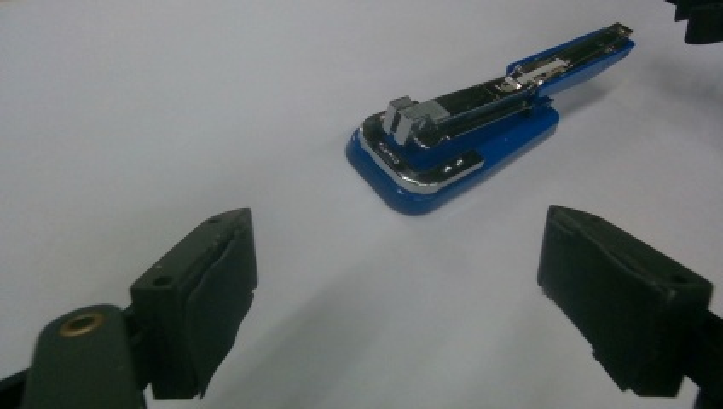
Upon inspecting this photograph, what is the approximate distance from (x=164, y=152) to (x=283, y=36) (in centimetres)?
12.7

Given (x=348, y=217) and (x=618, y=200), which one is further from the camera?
(x=618, y=200)

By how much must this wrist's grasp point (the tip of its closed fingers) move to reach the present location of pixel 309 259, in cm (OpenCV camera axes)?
(-3.1, 1.5, 4.0)

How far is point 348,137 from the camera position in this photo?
203 millimetres

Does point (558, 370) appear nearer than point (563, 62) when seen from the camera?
Yes

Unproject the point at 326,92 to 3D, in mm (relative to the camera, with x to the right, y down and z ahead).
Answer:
(-21, -68, 223)

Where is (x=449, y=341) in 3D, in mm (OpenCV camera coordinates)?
(33, 52, 141)

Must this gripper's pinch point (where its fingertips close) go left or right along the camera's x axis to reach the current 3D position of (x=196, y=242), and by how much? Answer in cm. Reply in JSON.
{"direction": "left", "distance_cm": 4.4}

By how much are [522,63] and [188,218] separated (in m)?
0.199

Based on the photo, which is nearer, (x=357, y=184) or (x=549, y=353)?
(x=549, y=353)

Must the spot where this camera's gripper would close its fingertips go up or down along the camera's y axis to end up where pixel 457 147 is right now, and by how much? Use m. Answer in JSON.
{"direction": "up", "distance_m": 0.037}

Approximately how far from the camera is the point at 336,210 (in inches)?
6.72

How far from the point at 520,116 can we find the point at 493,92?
3.5cm

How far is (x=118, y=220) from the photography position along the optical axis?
0.151 metres

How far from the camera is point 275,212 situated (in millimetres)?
165

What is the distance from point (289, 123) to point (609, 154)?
196 millimetres

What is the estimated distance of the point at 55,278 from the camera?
13.3 cm

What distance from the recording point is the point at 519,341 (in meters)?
0.145

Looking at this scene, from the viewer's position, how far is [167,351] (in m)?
0.065

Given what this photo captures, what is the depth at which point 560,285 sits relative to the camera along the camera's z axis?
8.8 cm

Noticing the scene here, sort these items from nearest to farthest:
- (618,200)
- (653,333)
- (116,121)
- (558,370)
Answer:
1. (653,333)
2. (558,370)
3. (116,121)
4. (618,200)

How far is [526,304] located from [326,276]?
8.5cm

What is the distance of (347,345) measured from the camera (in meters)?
0.135

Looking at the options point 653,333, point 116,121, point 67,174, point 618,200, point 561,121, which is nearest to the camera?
point 653,333

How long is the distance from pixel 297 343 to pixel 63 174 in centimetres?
12.7

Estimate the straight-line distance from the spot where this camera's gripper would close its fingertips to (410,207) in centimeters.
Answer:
6.0

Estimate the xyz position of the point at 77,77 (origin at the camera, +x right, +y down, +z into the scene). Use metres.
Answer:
(-0.154, -0.069, 0.199)
